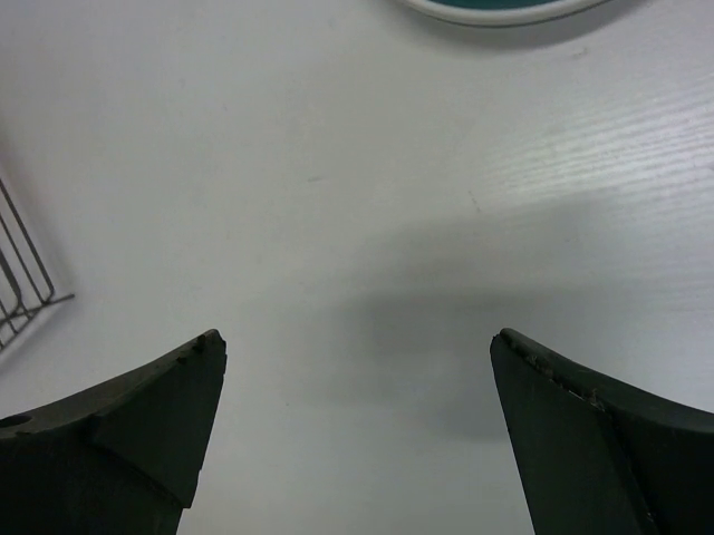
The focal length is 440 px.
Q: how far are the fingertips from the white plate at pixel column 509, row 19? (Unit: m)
0.155
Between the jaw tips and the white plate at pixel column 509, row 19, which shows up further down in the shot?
the jaw tips
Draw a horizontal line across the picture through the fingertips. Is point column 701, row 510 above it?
no
